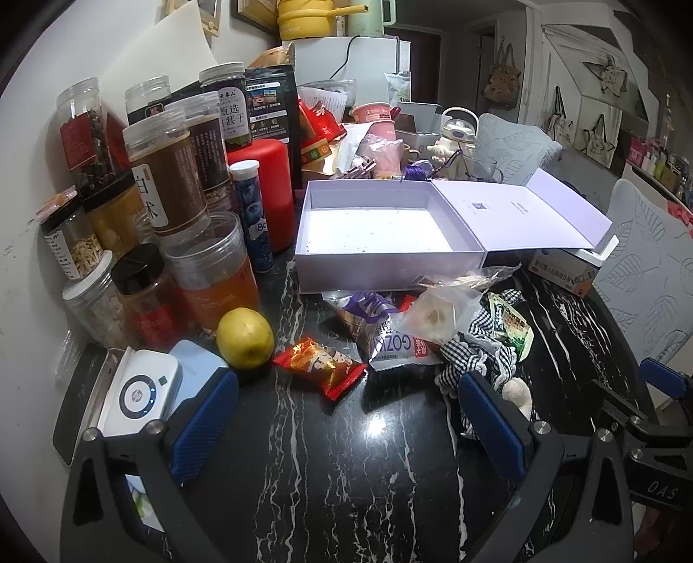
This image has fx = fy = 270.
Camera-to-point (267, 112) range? 13.3 inches
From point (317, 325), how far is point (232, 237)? 5.0 inches
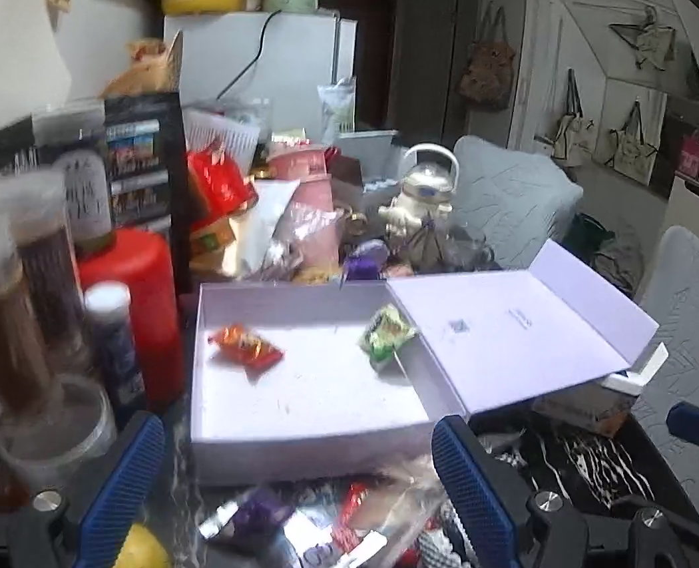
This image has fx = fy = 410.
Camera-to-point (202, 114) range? 22.5 inches
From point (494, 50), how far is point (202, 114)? 83.2 inches
